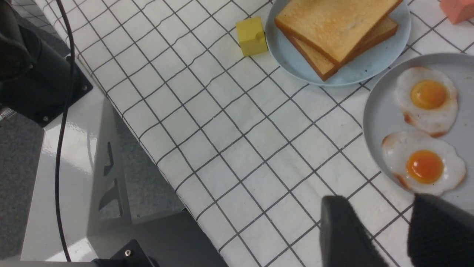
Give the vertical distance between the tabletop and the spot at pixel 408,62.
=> 1.8 centimeters
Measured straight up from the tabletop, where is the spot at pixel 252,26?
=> 3.4 centimeters
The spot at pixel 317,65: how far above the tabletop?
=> 1.8 centimeters
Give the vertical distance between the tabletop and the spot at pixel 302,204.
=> 0.0 centimeters
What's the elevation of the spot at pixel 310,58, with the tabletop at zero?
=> 1.8 centimeters
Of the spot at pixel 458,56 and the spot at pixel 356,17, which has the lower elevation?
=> the spot at pixel 458,56
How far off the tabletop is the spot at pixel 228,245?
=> 0.0 centimeters
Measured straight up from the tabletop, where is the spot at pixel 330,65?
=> 1.7 centimeters
